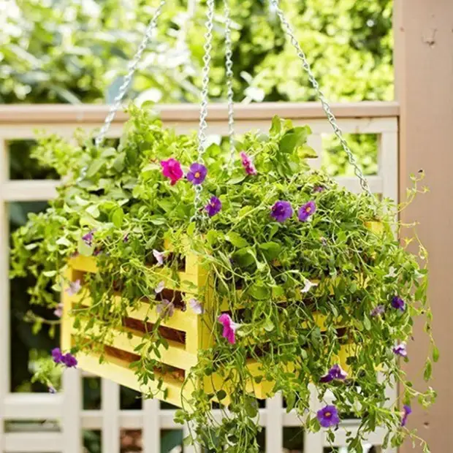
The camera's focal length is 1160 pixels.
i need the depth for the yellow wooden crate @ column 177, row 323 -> 166 cm
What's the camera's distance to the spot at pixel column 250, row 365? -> 163 cm
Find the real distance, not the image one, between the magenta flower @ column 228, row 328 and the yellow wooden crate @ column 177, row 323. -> 13 cm
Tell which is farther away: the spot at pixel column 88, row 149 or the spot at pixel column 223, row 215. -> the spot at pixel column 88, row 149
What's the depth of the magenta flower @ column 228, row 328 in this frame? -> 154 cm
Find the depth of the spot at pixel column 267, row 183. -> 169 cm
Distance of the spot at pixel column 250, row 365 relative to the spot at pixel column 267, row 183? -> 27 cm
